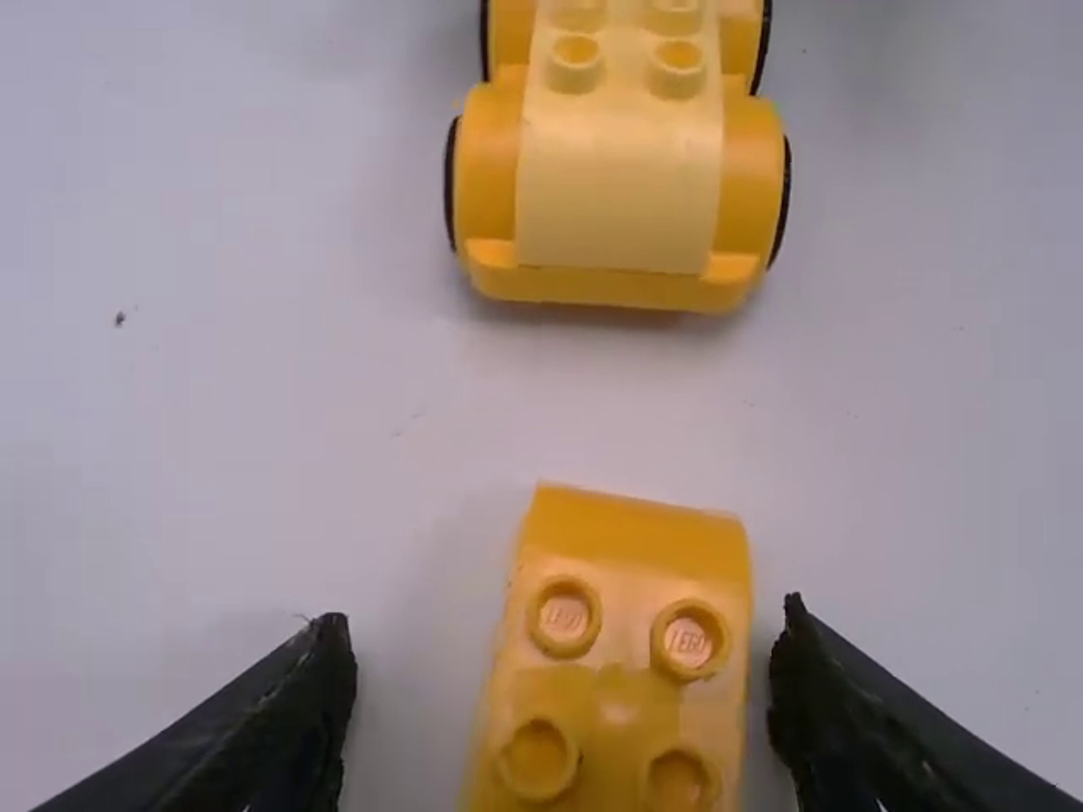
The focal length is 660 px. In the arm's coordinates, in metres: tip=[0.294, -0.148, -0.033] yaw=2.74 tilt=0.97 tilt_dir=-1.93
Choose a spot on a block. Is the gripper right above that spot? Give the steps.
Block: at (623, 721)
Where the gripper would land: (559, 652)
Error right in the image ≈ 0.008 m
Error up in the image ≈ -0.009 m
Image right, in the arm's axes = (cos(yaw), sin(yaw)) = (cos(2.74), sin(2.74)) = (-0.920, 0.391)
Image up, in the arm's axes = (-sin(yaw), cos(yaw)) = (-0.391, -0.920)
Move = error right * image right + error up * image up = 0.008 * (-0.920, 0.391) + (-0.009) * (-0.391, -0.920) = (-0.004, 0.011) m
Goal = tip + move = (0.294, -0.148) + (-0.004, 0.011) = (0.290, -0.137) m
Length of the move = sqrt((-0.004)^2 + 0.011^2) = 0.012 m
Lined up (within 0.02 m)? 0.012 < 0.02, so yes
